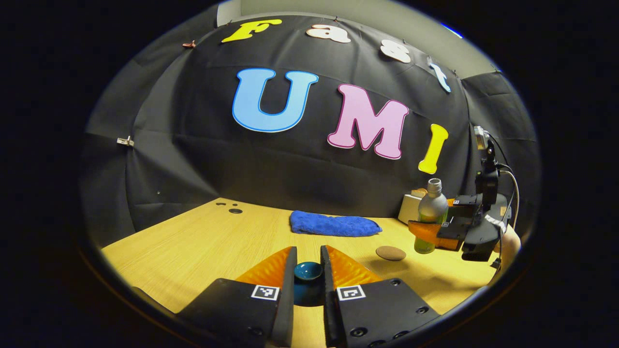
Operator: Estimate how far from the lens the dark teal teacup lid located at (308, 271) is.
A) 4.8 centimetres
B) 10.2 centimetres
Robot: B
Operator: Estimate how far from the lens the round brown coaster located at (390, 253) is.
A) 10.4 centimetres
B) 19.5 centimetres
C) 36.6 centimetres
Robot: C
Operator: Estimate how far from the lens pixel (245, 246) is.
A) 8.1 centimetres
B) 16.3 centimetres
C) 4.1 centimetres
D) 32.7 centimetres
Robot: D
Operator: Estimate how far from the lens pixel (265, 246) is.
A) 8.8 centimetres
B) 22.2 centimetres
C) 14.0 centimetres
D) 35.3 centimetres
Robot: D
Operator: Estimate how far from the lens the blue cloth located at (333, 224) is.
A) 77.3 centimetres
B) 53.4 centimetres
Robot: B
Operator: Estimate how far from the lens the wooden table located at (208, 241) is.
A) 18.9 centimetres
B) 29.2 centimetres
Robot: B
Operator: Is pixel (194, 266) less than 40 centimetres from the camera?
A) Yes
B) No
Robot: A
